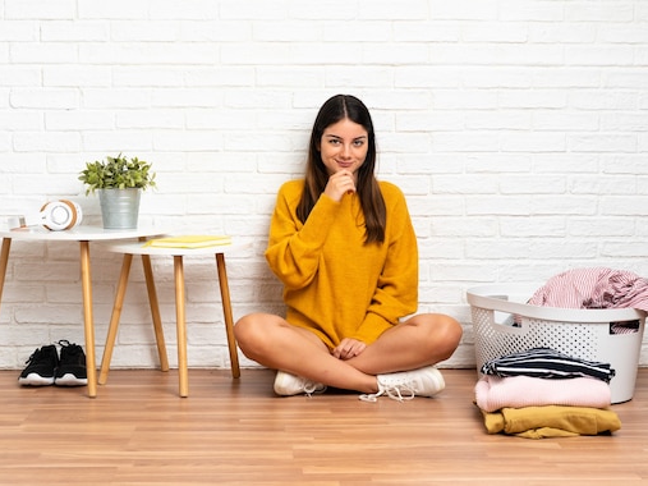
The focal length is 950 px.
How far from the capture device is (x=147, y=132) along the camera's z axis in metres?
3.40

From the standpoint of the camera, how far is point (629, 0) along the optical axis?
3430 mm

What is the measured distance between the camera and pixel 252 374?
11.1 ft

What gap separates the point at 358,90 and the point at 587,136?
854 mm

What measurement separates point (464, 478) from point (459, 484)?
0.04m

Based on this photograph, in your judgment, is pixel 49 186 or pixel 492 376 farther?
pixel 49 186

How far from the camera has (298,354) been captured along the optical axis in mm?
2970

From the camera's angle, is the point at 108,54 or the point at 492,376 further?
the point at 108,54

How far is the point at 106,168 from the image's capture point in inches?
123

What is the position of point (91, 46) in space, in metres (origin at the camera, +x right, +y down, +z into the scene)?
(-0.83, -0.70, 3.37)

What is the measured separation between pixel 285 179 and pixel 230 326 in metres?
0.57

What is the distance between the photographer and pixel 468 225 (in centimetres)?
347

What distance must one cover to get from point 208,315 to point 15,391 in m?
0.73

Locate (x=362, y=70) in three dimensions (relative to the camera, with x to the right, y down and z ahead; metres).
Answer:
(0.14, -0.62, 3.40)

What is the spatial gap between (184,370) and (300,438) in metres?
0.63

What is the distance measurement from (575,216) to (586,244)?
11 cm

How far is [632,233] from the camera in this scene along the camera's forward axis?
3504 millimetres

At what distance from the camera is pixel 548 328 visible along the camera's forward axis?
9.43 ft

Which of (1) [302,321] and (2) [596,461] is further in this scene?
(1) [302,321]

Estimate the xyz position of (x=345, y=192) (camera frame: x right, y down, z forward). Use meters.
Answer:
(0.07, -0.16, 3.10)

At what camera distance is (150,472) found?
7.17 ft
